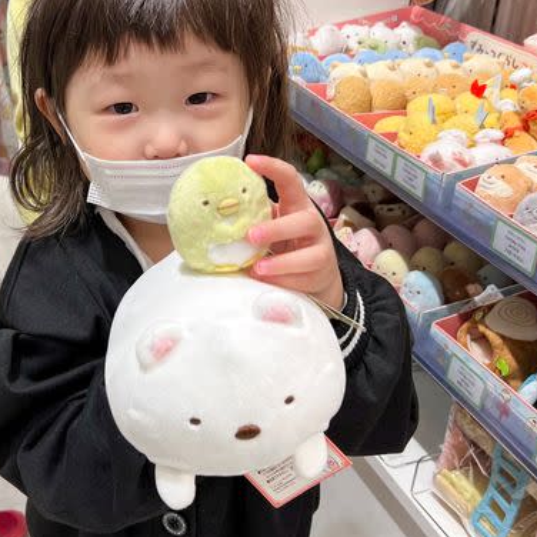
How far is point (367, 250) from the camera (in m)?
1.46
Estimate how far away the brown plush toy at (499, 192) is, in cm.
108.8
